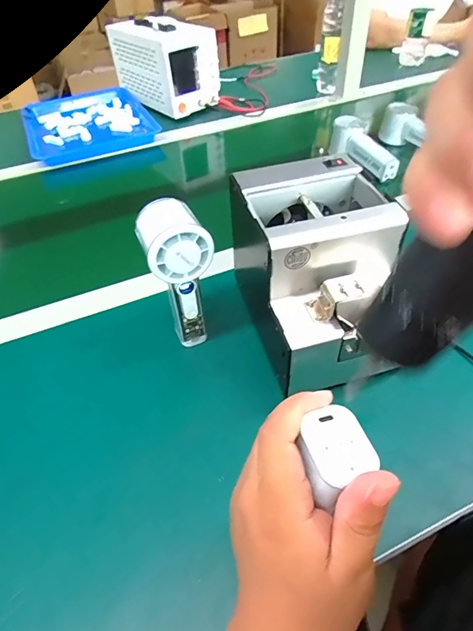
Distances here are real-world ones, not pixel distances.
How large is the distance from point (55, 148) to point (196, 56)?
0.372 metres

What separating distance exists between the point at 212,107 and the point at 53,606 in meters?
0.960

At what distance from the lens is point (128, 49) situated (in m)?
0.960

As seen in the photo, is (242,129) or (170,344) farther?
(242,129)

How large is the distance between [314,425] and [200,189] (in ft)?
3.134

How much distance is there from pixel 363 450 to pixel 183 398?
257 mm

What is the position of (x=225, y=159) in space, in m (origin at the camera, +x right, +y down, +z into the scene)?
(-0.029, -0.398, 1.024)

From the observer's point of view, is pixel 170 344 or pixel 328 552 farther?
pixel 170 344

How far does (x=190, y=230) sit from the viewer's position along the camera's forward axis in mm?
335

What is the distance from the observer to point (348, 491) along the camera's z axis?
17.4 centimetres

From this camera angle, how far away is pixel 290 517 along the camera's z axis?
7.10 inches

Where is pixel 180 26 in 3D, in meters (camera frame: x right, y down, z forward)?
(-0.123, -0.633, 0.882)

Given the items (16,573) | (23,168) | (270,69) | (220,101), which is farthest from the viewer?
(270,69)

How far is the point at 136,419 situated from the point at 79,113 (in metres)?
0.865

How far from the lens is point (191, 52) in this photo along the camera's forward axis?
86.9cm

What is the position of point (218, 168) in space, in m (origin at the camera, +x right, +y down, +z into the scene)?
(-0.046, -0.379, 1.040)

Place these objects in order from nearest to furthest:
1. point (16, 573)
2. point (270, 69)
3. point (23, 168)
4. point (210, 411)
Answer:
1. point (16, 573)
2. point (210, 411)
3. point (23, 168)
4. point (270, 69)

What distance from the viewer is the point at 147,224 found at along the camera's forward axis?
1.196ft

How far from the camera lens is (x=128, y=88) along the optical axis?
3.392 feet

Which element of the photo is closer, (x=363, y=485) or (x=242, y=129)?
(x=363, y=485)

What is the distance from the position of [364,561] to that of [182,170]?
3.222 feet

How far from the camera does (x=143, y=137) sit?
85.7 centimetres

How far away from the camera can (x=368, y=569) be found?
17.4 centimetres
